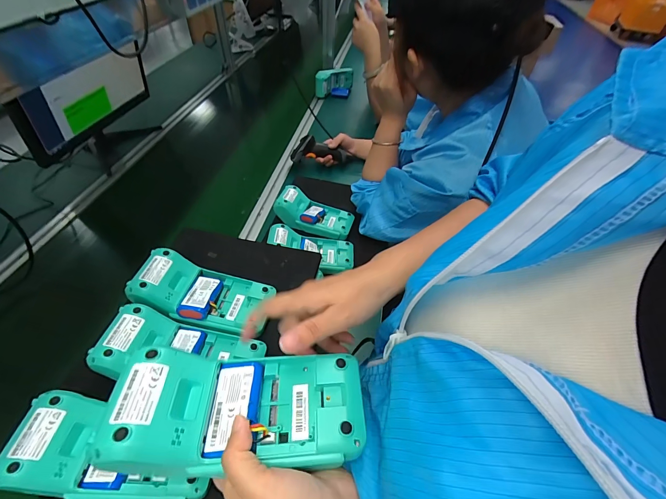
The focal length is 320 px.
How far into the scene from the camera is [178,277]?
0.419 metres

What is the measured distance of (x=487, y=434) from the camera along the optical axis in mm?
143

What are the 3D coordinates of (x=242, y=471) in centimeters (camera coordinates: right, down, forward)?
(-5.5, 13.6, 19.3)

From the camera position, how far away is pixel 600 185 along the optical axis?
0.143 m

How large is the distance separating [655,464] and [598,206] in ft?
0.322

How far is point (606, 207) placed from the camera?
139 mm

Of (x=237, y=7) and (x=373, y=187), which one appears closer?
(x=373, y=187)

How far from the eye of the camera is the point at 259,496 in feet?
0.608

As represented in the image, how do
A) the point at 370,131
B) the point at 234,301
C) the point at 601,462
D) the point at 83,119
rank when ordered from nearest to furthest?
the point at 601,462 → the point at 234,301 → the point at 83,119 → the point at 370,131

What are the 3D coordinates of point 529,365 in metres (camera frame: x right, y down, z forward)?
(0.088, 0.052, 0.142)

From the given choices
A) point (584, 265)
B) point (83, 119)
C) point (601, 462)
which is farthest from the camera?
point (83, 119)

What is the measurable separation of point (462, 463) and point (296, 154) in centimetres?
78.9

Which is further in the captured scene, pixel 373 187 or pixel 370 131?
pixel 370 131

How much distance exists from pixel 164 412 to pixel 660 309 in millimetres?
275

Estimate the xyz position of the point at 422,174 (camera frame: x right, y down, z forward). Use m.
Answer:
(0.148, -0.125, 0.524)

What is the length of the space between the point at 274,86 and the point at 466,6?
1.458 meters

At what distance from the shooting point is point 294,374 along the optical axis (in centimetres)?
26.1

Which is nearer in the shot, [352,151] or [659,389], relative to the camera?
[659,389]

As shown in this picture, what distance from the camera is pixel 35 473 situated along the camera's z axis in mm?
262

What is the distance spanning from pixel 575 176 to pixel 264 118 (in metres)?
1.901

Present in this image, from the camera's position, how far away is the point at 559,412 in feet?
0.395

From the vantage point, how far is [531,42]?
0.379 m

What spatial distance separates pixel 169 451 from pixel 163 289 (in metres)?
0.241
